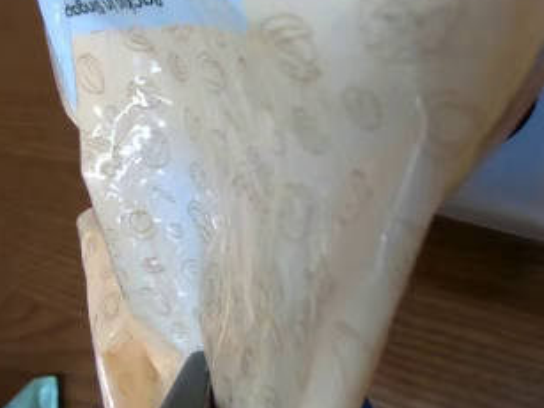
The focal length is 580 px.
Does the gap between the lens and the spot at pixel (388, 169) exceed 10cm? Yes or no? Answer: no
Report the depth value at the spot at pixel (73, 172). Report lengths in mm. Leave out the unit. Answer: 341
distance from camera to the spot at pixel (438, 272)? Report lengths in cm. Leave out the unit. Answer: 21.0
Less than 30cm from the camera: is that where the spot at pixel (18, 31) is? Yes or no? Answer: no
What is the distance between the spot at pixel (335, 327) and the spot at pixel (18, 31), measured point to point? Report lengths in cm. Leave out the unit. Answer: 39.0
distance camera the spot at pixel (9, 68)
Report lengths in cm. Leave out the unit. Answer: 38.7
